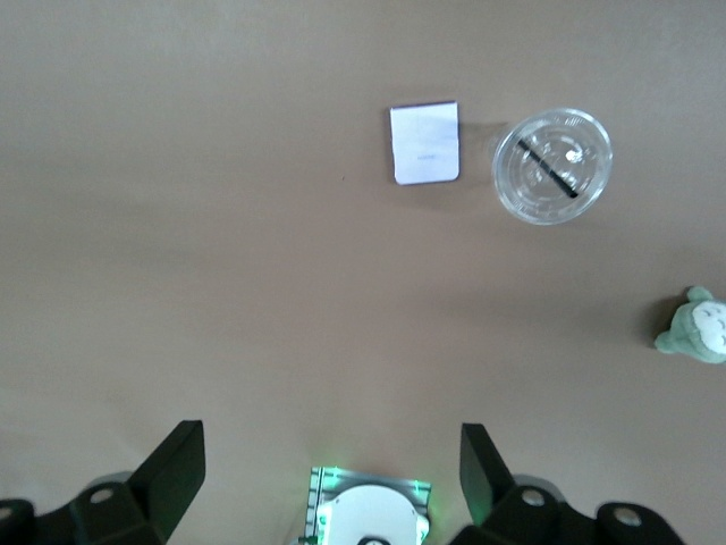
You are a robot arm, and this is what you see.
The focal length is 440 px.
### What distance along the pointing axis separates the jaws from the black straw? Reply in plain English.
22.4cm in the pointing direction.

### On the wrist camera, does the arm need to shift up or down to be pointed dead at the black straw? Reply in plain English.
Up, in the image.

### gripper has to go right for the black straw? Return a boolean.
True

